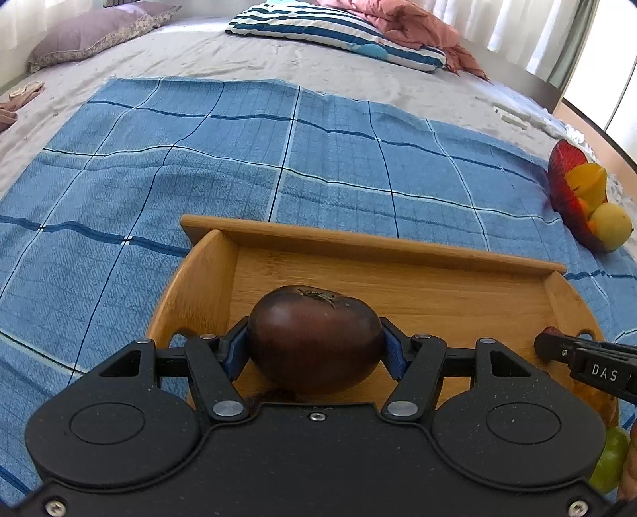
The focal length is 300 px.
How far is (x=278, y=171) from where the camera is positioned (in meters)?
0.269

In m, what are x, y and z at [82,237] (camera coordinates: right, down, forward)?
(-0.192, -0.011, 0.186)

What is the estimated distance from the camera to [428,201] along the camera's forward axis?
295mm

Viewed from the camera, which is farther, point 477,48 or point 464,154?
point 477,48

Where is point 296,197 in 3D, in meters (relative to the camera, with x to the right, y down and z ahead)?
(-0.018, -0.046, 0.256)

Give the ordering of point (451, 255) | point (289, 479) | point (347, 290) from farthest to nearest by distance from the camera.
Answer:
point (451, 255), point (347, 290), point (289, 479)

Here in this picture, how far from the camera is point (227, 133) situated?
11.89 inches

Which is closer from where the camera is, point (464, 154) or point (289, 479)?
point (289, 479)

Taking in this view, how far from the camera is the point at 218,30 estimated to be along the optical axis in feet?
2.557

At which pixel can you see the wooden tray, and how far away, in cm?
(398, 278), 21.5 cm

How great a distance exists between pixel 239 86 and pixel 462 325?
1.326 feet

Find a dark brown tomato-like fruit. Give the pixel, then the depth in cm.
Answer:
(315, 338), 11.3 cm

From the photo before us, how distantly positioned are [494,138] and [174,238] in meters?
0.537

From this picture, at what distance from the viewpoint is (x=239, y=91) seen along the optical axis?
363 millimetres

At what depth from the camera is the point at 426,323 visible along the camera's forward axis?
0.196 metres

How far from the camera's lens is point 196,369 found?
3.00 inches

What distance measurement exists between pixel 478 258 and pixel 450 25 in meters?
1.458

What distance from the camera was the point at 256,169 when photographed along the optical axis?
260mm
